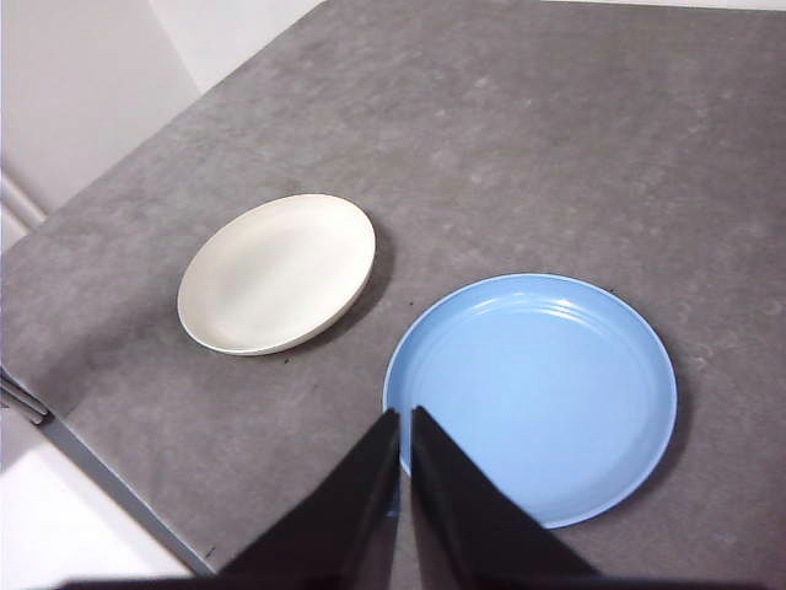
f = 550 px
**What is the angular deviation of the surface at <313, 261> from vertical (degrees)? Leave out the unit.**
87

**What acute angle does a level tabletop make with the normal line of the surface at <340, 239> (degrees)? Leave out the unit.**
65

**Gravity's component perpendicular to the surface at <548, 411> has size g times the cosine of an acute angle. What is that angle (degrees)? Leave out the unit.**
2

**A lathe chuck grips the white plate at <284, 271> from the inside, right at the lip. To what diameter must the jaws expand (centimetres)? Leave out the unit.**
18.8

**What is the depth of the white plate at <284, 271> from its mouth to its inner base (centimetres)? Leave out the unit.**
2.3

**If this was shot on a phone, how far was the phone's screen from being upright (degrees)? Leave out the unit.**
48

